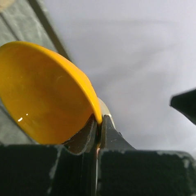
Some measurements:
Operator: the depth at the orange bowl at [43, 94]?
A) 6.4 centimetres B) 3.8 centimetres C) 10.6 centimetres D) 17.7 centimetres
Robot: D
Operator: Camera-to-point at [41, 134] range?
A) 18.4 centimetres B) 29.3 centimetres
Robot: A
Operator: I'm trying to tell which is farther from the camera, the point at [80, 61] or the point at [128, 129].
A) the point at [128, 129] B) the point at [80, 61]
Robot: A
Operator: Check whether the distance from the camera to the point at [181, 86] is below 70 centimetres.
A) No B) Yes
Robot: B
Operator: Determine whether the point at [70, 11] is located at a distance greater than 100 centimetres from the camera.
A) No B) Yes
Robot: A
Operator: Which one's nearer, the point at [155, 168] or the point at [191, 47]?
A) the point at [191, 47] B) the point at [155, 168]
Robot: B
